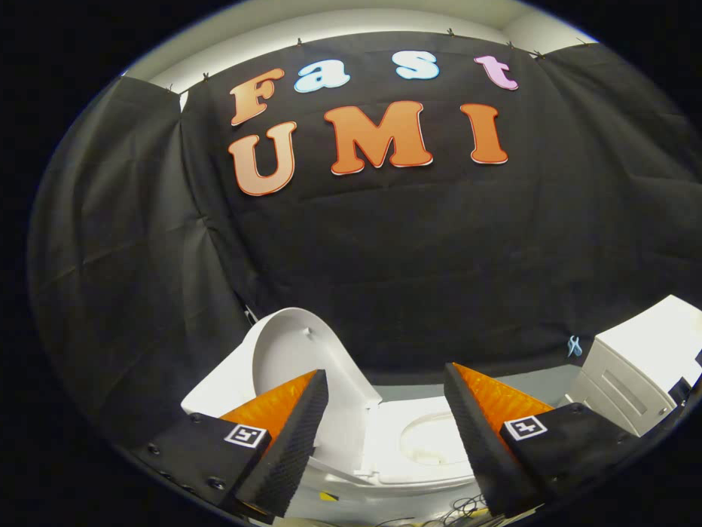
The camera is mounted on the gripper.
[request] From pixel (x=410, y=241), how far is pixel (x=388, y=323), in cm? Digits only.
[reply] 44.4
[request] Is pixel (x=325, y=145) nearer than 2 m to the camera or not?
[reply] yes
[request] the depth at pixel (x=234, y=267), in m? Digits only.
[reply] 1.117
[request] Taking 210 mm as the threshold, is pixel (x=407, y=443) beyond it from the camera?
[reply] yes
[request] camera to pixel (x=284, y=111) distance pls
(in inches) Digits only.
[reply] 34.5
